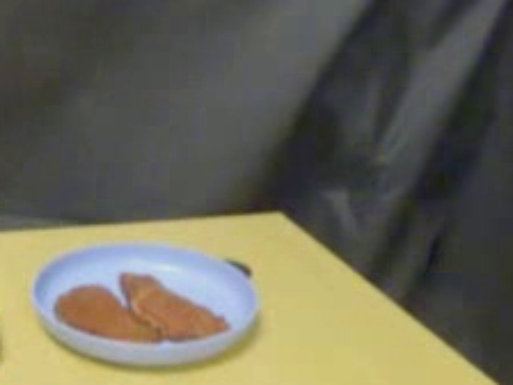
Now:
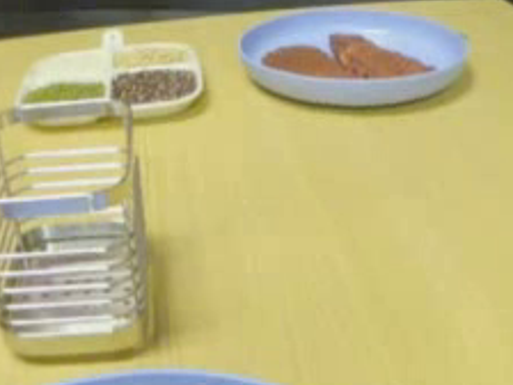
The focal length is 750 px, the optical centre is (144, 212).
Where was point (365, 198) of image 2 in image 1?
out of view
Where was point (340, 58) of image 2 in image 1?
[132, 306]
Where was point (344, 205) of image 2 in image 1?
out of view
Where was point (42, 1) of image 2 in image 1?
out of view
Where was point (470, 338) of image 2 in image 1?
out of view
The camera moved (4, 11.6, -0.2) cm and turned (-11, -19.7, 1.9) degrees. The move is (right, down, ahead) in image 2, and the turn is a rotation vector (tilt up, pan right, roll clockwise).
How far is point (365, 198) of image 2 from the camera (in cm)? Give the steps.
In image 1: out of view, so can't triangulate
Estimated depth ≈ 45.2 cm
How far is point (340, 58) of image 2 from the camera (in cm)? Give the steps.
In image 1: (132, 306)
Lens distortion: too large to triangulate
Estimated depth ≈ 60.9 cm
